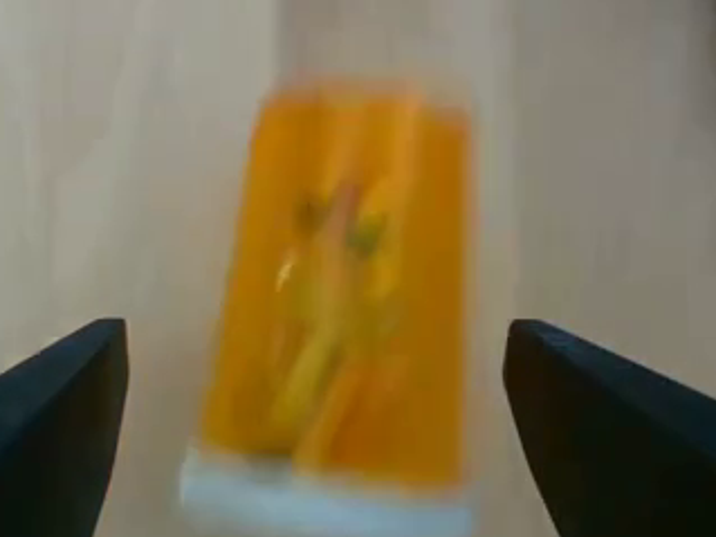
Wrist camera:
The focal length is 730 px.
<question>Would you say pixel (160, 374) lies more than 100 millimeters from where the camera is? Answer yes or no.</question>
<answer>yes</answer>
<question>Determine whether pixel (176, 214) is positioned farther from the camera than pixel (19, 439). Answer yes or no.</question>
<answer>yes</answer>
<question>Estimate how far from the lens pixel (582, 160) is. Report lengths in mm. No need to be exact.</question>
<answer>Estimated at 164 millimeters.</answer>
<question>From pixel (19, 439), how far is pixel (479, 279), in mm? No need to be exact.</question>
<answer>Estimated: 108 millimeters.</answer>
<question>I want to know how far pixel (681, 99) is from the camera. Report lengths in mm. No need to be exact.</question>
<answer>The camera is 169 millimeters from pixel (681, 99).</answer>
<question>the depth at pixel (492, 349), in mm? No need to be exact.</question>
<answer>Approximately 157 millimeters.</answer>
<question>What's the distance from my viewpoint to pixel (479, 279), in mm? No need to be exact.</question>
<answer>Estimated at 157 millimeters.</answer>
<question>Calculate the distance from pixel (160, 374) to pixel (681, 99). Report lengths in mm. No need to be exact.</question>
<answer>Best guess: 126 millimeters.</answer>
